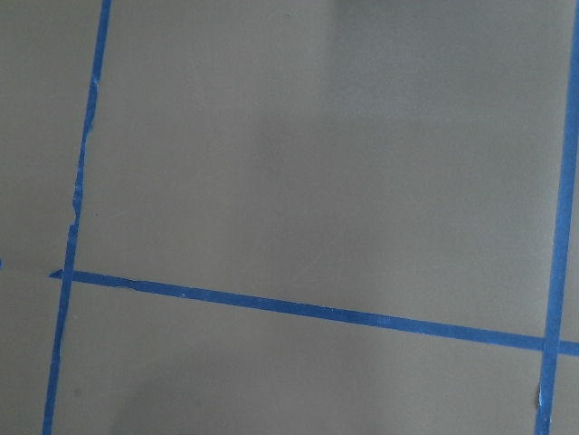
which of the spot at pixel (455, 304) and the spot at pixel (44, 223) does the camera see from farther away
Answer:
That would be the spot at pixel (44, 223).
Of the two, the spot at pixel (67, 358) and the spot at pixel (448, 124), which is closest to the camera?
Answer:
The spot at pixel (448, 124), I think.
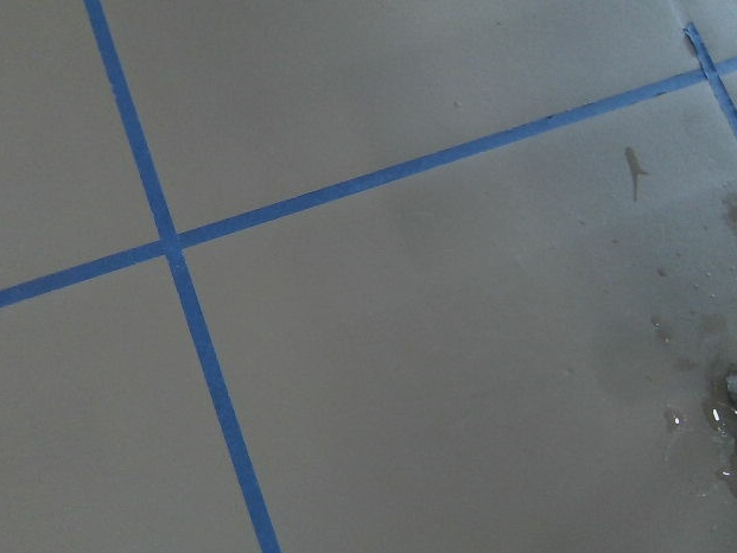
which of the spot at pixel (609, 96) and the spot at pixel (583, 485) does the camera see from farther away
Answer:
That would be the spot at pixel (609, 96).
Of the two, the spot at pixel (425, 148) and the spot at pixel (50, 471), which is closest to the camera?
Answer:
The spot at pixel (50, 471), I think.
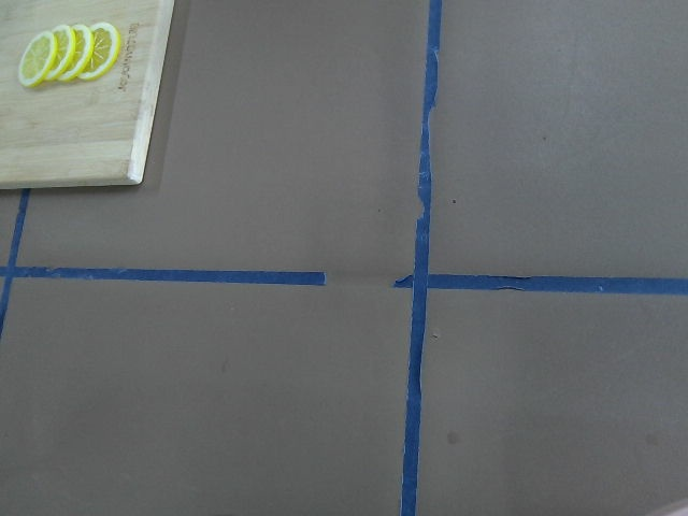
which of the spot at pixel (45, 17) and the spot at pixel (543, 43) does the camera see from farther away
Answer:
That would be the spot at pixel (45, 17).
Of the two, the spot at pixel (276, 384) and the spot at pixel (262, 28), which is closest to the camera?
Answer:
The spot at pixel (276, 384), I think.
